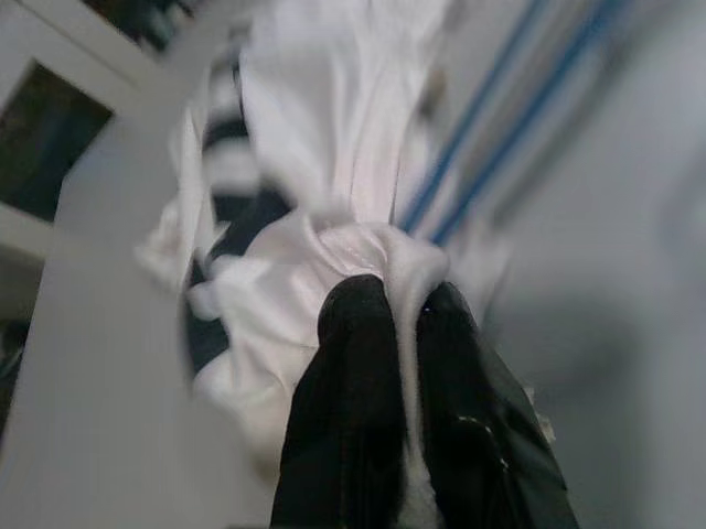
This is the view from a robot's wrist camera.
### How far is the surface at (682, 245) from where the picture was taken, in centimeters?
Looks like 12.5 cm.

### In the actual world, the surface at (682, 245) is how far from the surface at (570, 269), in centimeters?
Close to 2.9 cm.

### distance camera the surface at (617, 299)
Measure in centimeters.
It's about 12.9 cm away.

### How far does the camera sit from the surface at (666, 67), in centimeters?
Roughly 14.9 cm.

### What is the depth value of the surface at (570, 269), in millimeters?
About 140 mm.

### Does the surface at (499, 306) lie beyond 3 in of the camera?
yes

